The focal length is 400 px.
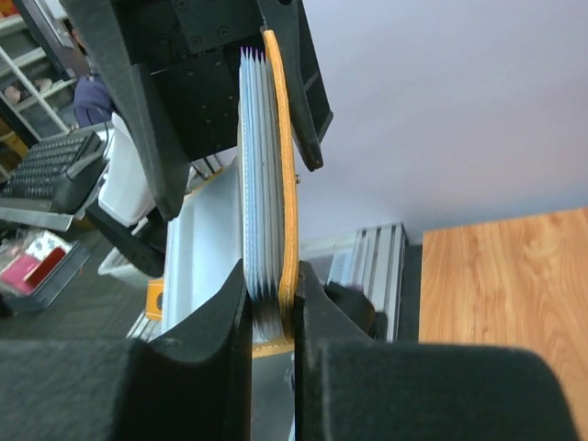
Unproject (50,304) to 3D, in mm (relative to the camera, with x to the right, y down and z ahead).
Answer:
(-1898, 656, 3074)

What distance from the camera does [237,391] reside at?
8.0 centimetres

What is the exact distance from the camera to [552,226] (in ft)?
1.97

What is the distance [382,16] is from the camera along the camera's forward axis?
1.754 ft

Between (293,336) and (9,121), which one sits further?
(9,121)

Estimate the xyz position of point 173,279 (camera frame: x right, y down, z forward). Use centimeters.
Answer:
(-6.1, 3.0, 19.9)

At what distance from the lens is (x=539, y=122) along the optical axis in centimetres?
56.7

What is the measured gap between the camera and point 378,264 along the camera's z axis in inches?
27.58

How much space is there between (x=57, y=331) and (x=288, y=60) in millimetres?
3124

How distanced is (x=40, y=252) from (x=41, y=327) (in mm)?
661

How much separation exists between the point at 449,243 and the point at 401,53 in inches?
12.41

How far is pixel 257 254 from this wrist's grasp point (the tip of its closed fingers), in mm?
37

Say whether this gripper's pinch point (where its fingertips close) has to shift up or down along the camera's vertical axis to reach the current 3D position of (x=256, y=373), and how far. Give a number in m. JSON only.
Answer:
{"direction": "down", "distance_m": 0.223}

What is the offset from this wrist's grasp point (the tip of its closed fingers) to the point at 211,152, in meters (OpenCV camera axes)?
(-0.040, -0.056, 0.070)

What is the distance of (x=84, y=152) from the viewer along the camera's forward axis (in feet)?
2.00

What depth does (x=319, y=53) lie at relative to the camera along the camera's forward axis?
1.929 feet

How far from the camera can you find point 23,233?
11.651 ft

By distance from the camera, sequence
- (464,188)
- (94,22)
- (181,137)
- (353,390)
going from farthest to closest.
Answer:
(464,188)
(181,137)
(94,22)
(353,390)

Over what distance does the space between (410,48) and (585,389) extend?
0.47 meters

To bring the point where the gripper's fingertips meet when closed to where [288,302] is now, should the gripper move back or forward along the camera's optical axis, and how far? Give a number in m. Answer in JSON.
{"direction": "back", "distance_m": 0.039}

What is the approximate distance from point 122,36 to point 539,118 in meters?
0.59

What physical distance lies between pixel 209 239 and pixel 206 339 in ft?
0.42

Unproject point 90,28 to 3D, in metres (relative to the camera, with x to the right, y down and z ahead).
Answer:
(-0.088, -0.083, 0.169)

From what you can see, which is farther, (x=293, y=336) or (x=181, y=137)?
(x=181, y=137)

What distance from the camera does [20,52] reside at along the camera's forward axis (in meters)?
3.72

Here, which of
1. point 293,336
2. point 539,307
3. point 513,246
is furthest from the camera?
point 513,246

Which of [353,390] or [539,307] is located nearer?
[353,390]
